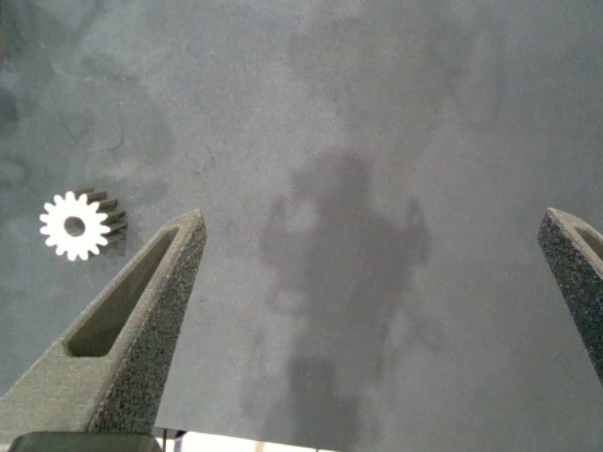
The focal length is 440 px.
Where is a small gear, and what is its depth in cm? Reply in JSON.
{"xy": [85, 220], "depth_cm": 31.7}
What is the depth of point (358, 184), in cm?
34.3
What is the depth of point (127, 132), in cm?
33.3
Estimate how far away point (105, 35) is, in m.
0.320
